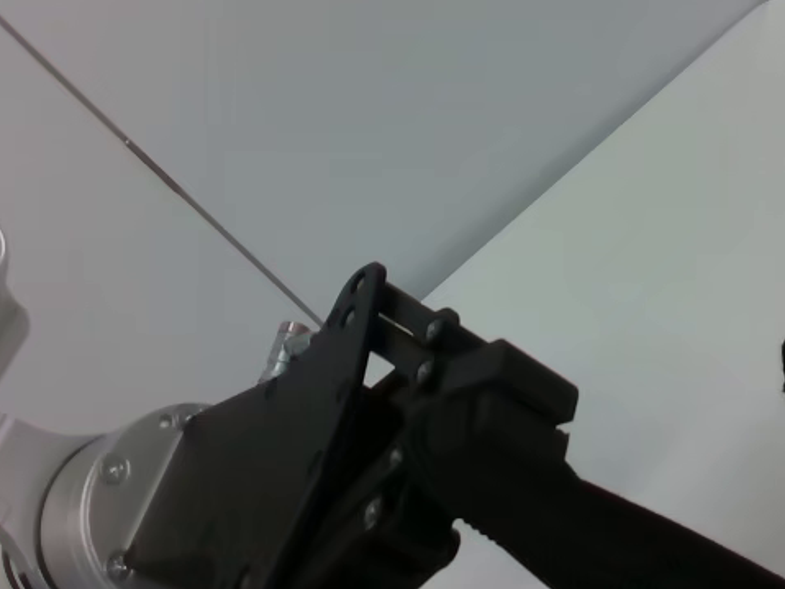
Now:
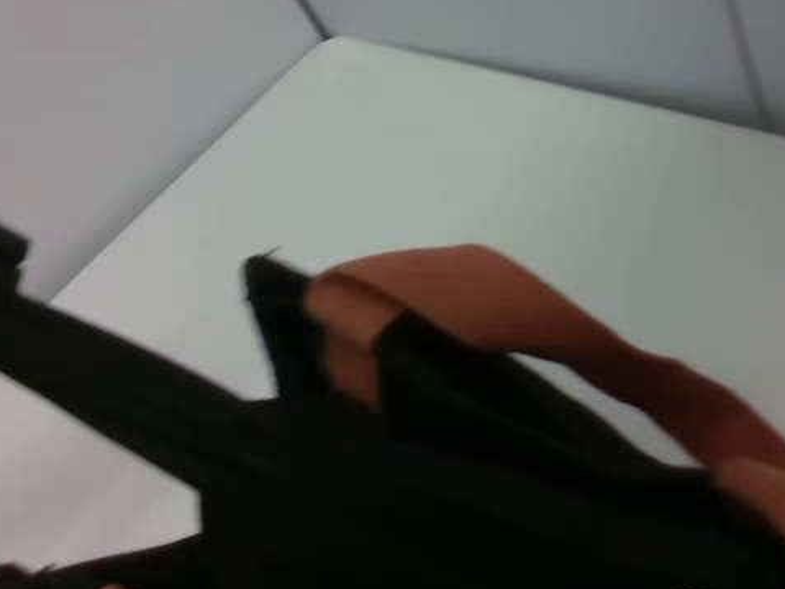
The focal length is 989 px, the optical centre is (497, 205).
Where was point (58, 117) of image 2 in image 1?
[499, 69]
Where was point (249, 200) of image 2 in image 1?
[683, 172]
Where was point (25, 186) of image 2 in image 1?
[463, 136]
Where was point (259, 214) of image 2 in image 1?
[694, 188]
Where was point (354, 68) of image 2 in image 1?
out of view
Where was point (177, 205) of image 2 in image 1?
[604, 168]
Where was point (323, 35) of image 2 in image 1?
out of view
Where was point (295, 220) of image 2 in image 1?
[736, 200]
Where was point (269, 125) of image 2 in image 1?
[706, 89]
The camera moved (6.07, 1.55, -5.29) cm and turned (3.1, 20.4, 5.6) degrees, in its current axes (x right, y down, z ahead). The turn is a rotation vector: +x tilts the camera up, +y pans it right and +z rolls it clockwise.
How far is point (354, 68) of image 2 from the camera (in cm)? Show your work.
In image 1: out of view, so can't triangulate
Estimated depth ≈ 74.8 cm
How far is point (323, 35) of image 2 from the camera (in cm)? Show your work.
In image 1: out of view, so can't triangulate
Estimated depth ≈ 80.8 cm
